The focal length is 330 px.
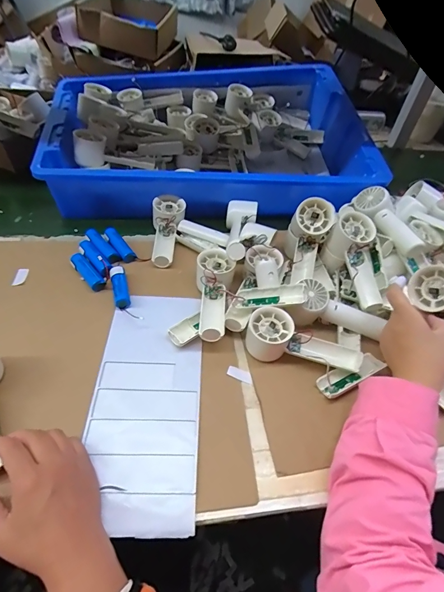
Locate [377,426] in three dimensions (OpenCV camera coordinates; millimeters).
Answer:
(157, 132, 334)

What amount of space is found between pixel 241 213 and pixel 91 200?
0.275 meters

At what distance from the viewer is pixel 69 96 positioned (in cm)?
72.6

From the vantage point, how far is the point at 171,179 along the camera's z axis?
56.7 cm

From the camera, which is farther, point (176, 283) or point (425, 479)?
point (176, 283)

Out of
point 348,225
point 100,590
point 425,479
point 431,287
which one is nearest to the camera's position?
point 100,590

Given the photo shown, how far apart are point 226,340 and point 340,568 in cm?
27.0

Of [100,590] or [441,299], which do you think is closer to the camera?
[100,590]

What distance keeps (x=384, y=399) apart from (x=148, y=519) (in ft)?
0.884

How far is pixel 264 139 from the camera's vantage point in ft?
2.512

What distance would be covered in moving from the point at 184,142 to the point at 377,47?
2.189ft

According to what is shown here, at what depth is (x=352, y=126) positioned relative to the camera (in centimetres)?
70.1

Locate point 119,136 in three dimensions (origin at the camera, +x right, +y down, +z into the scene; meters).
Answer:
(-0.213, -0.330, 0.682)

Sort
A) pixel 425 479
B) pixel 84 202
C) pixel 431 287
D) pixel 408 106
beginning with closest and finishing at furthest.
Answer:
pixel 425 479 → pixel 431 287 → pixel 84 202 → pixel 408 106

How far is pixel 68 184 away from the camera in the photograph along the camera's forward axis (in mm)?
557

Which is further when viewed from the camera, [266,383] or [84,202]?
[84,202]

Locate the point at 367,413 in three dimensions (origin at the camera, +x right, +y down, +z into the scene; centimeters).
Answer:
(15.5, 12.5, 35.1)

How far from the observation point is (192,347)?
0.451 m

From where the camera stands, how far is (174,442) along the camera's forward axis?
37.2cm

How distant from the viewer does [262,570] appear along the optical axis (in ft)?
2.847

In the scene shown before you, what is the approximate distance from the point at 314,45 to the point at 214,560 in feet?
5.086

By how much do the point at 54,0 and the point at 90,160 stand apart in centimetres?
226.0

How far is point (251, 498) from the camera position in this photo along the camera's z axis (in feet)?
1.132
